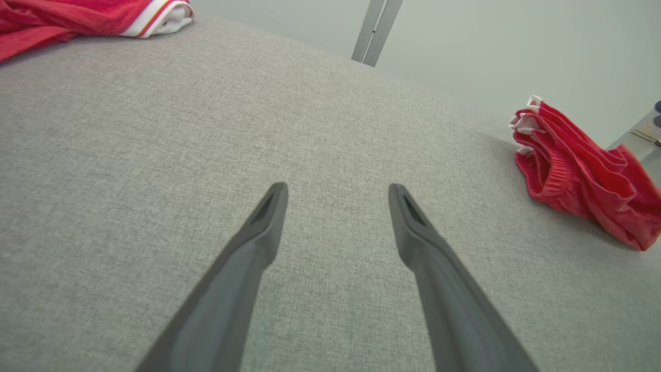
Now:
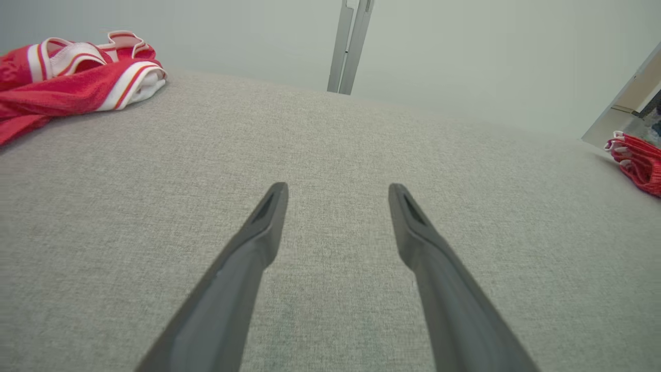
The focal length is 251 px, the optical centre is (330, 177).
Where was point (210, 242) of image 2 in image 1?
[218, 170]
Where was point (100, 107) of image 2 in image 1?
[125, 32]
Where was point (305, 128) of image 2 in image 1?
[325, 87]
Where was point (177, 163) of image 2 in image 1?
[194, 95]
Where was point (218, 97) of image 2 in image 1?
[242, 43]
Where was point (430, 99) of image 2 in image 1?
[453, 90]
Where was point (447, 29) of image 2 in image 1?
[485, 17]
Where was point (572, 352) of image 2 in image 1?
[553, 335]
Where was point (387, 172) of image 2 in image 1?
[401, 141]
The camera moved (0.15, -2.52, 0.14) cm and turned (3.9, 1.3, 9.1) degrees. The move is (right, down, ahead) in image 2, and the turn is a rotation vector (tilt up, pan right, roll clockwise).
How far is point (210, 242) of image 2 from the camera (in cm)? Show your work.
In image 1: (218, 170)
Lens distortion: small
With the camera's turn undone = (218, 170) rotated by (-3.9, -1.3, -9.1) degrees = (212, 206)
Parallax in y = 206 - 242 = -36 px
Pixels from centre = 206 - 177 = 29 px
Depth = (focal length · move down - pixels from centre · move ahead) / parallax = (251 · (-2.52) - 29 · 0.14) / (-36) = (-632.52 - 4.06) / (-36) = -636.58 / (-36) = 17.7 cm
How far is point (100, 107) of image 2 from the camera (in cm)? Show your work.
In image 1: (125, 32)
Lens distortion: too large to triangulate
Depth by eye ≈ 25.2 cm
